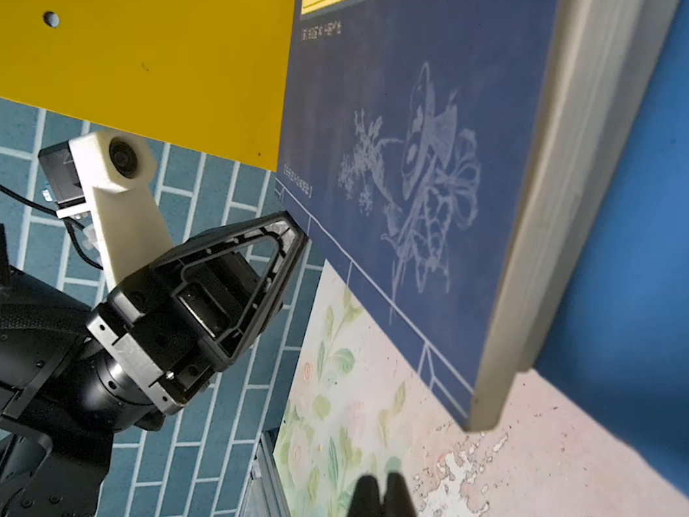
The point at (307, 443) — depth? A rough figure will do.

550 millimetres from the camera.

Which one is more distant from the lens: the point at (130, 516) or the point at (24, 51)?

The point at (130, 516) is further.

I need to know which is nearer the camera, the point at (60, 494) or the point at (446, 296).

That would be the point at (446, 296).

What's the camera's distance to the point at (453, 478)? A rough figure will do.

Roughly 318 millimetres from the viewpoint.

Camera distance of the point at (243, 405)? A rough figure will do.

683 millimetres from the camera.

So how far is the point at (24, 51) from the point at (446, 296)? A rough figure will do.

Straight line: 208 millimetres.

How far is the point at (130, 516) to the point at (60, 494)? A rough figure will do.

About 492 millimetres, straight-line.

